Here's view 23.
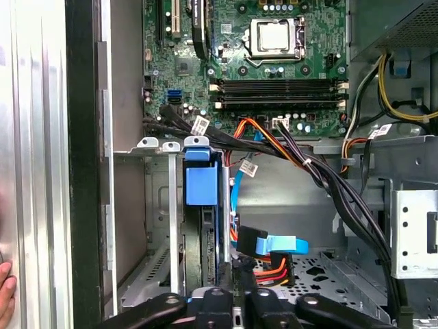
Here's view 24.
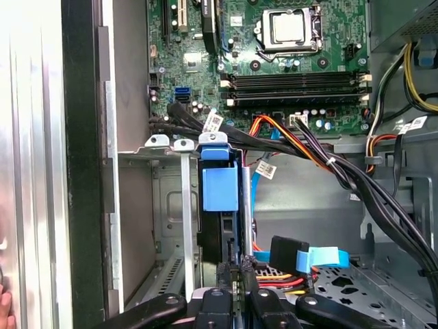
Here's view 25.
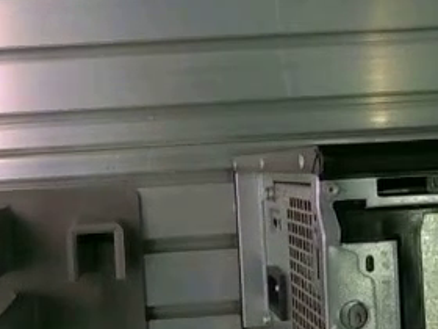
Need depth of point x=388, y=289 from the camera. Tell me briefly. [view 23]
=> Looks like 210 mm.
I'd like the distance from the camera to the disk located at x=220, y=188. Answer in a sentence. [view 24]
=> It's roughly 163 mm from the lens.
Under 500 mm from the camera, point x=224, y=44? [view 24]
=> yes
